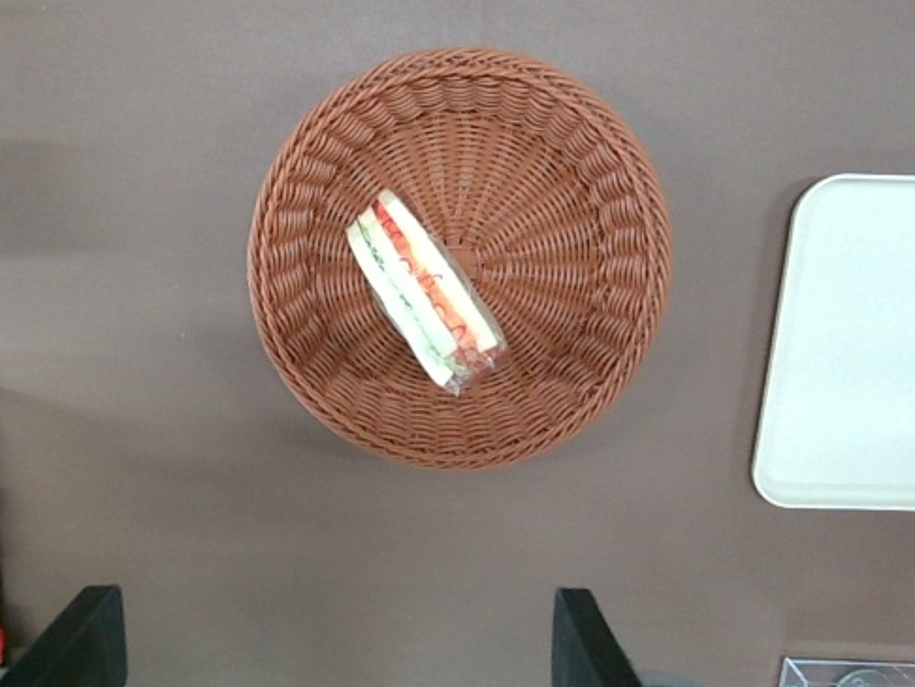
object width the basket @ (x=582, y=207) = 29.1 centimeters.
the tray @ (x=893, y=347) camera distance = 56.4 centimeters.
the sandwich @ (x=426, y=294) camera range = 47.2 centimeters.
range to the basket @ (x=582, y=207) = 53.2 centimeters.
the sandwich @ (x=426, y=294) to the tray @ (x=893, y=347) dist = 37.9 centimeters.
